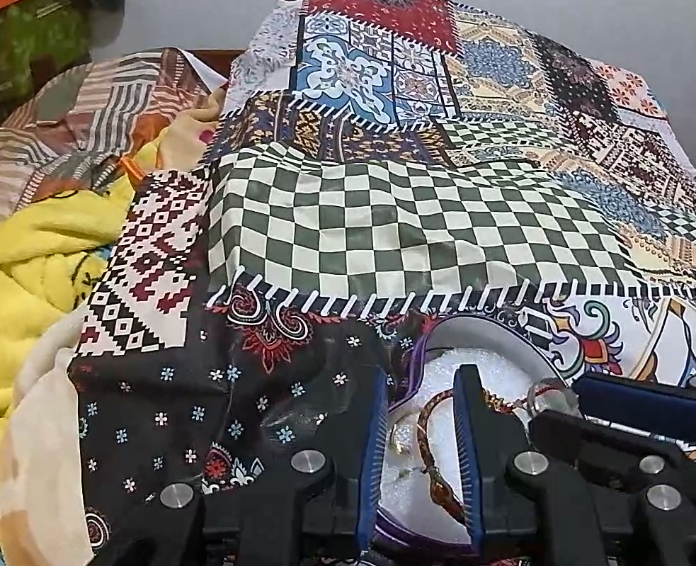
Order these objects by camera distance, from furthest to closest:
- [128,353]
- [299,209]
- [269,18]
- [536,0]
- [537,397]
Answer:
[536,0], [269,18], [299,209], [128,353], [537,397]

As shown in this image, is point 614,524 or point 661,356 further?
point 661,356

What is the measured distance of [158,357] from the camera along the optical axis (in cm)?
18.1

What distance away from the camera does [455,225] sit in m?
0.241

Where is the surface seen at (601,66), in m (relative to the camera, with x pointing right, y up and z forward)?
(0.468, 0.417, 0.652)

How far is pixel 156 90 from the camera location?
75.5 centimetres

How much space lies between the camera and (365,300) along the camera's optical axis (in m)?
0.221

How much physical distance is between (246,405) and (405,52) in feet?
1.779

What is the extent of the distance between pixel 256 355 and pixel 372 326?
0.207 ft

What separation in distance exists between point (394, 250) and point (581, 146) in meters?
0.446

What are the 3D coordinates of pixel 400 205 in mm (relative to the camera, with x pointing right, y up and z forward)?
(30, 45, 251)

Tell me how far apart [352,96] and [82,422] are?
1.357ft

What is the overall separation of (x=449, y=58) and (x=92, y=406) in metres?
0.614

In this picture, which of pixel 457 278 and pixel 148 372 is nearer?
pixel 148 372

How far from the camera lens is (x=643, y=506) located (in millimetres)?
57

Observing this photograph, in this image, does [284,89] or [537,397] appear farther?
[284,89]

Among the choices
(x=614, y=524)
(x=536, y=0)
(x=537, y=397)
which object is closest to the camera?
(x=614, y=524)

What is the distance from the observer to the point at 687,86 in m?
1.236

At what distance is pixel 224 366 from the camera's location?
0.176 metres

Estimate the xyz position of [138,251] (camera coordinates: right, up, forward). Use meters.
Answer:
(-0.125, 0.017, 0.236)

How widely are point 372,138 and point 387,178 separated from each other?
0.197 m

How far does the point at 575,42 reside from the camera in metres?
1.213

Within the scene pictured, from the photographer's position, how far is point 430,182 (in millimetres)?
275
